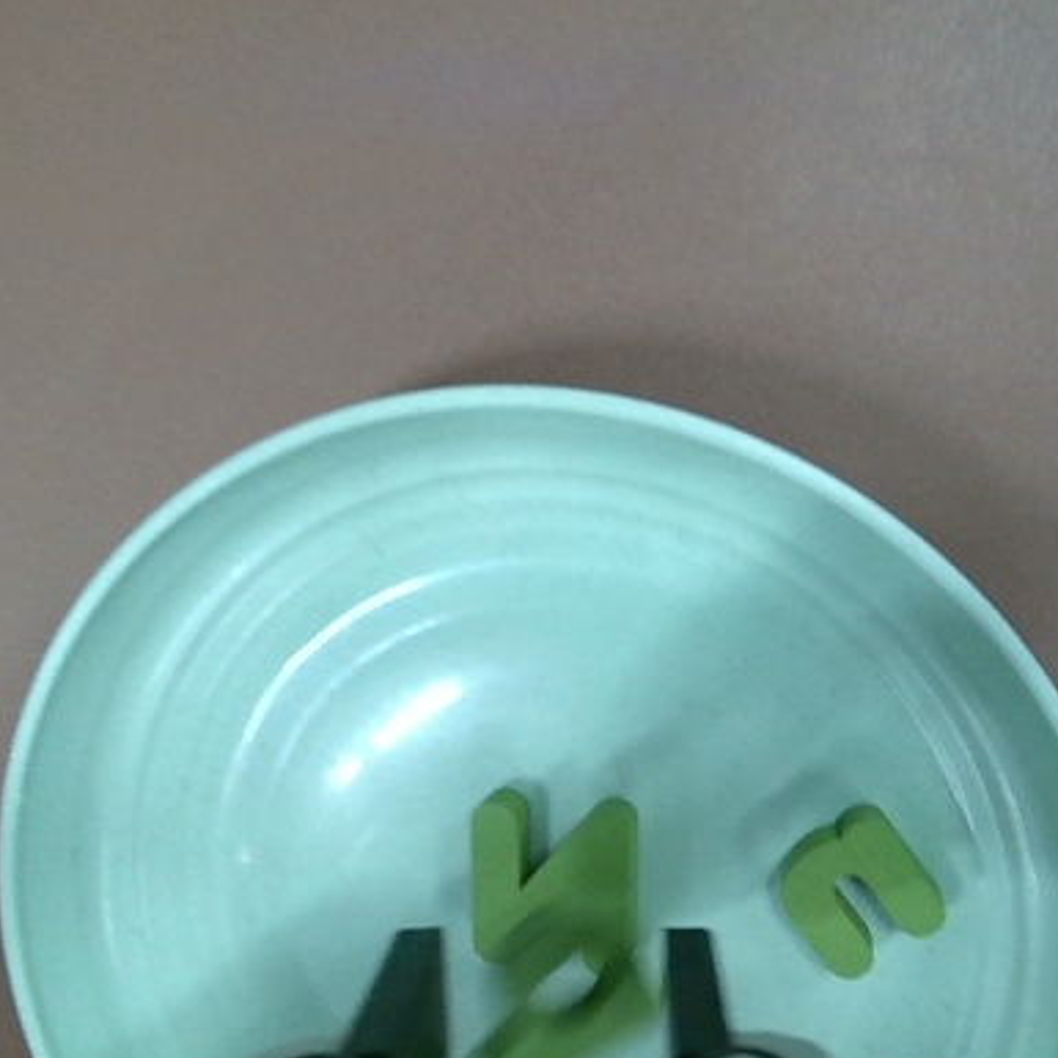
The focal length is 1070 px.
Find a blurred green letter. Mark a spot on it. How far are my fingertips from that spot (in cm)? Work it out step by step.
Where the fingertips would meet: pixel (552, 979), depth ≈ 16.4 cm
Blurred green letter: pixel (553, 1031), depth ≈ 19.3 cm
Ahead = object depth − fingertip depth = 19.3 − 16.4 = 2.9 cm
Right of the fingertips ≈ -0.2 cm
Down from the fingertips ≈ 2.0 cm
Total distance = √(ahead² + right² + down²) = √(2.9² + (-0.2)² + 2.0²) = 3.5 cm
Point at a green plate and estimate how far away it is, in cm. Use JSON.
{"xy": [289, 644], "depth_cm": 19.8}
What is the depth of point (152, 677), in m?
0.19
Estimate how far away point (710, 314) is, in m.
0.19
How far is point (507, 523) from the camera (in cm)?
19.0
